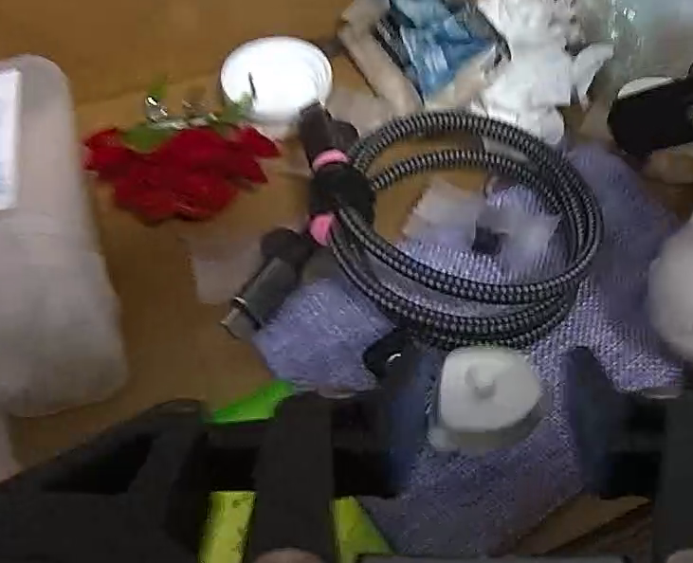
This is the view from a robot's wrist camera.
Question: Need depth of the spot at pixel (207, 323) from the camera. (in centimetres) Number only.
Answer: 21.2

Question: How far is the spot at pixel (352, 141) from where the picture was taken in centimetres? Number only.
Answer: 24.0

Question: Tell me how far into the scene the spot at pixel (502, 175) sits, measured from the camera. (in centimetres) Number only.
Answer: 24.1

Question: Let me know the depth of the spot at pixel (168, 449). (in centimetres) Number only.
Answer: 9.0

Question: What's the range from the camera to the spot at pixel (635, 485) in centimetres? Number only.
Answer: 9.3

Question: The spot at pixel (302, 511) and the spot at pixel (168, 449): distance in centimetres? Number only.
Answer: 2.4

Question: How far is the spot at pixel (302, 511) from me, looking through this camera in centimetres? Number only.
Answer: 7.6

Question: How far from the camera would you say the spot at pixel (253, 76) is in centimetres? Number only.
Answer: 25.3

